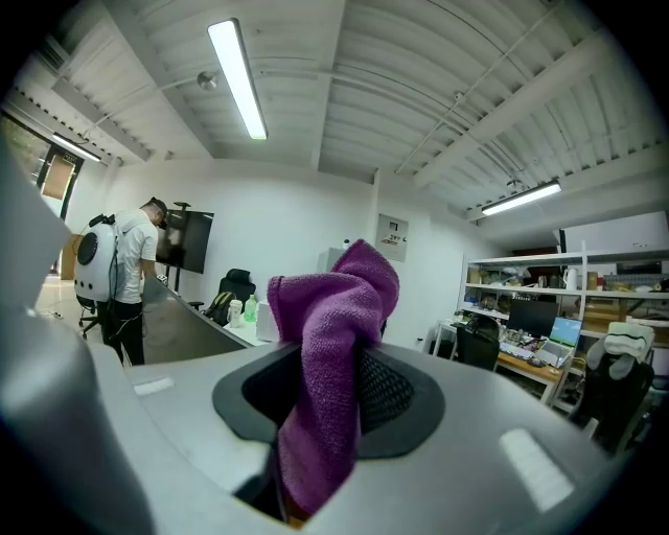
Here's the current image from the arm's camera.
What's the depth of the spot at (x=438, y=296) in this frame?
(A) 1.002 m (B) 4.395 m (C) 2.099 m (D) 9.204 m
(C)
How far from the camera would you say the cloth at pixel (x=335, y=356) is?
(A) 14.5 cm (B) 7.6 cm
(B)
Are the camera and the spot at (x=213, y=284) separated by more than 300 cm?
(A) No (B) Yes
(A)
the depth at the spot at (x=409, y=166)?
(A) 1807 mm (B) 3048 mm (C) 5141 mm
(A)
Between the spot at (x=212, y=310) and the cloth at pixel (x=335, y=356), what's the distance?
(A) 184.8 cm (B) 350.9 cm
(A)
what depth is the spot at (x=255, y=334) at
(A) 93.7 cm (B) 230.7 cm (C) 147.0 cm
(A)
